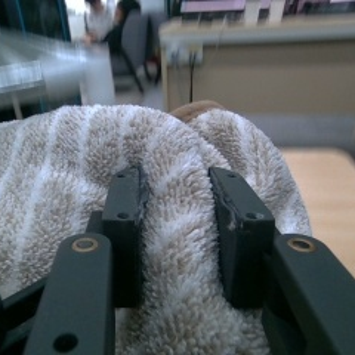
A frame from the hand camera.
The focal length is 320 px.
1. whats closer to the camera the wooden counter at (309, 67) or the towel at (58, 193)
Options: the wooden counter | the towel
the towel
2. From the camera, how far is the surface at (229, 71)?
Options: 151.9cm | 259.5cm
151.9cm
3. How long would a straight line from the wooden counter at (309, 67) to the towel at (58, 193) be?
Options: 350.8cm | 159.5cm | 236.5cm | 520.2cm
159.5cm
